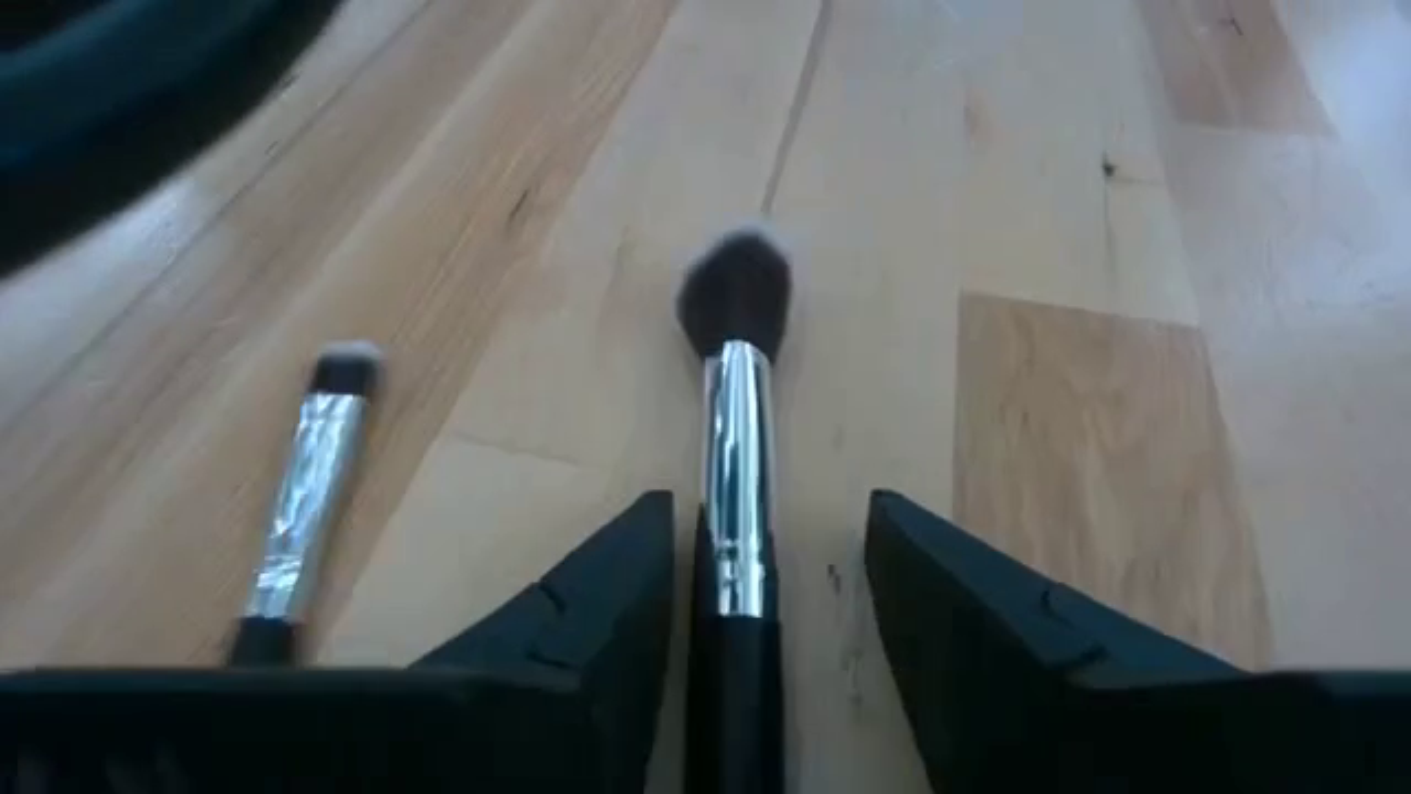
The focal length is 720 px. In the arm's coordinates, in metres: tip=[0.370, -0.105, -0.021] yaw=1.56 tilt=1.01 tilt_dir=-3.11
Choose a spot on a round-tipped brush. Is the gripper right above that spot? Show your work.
Round-tipped brush: pixel (733, 473)
Going straight down, the gripper lands at: (776, 528)
Gap right in the image ≈ -0.006 m
Gap up in the image ≈ 0.001 m
Image right, in the arm's axes = (cos(yaw), sin(yaw)) = (cos(1.56), sin(1.56)) = (0.011, 1.000)
Image up, in the arm's axes = (-sin(yaw), cos(yaw)) = (-1.000, 0.011)
Move = gap right × image right + gap up × image up = -0.006 × (0.011, 1.000) + 0.001 × (-1.000, 0.011) = (-0.001, -0.006) m
Target = tip + move = (0.370, -0.105) + (-0.001, -0.006) = (0.369, -0.111) m
Distance to move = √((-0.001)² + (-0.006)²) = 0.006 m
Lined up (within 0.02 m)? 0.006 < 0.02, so yes
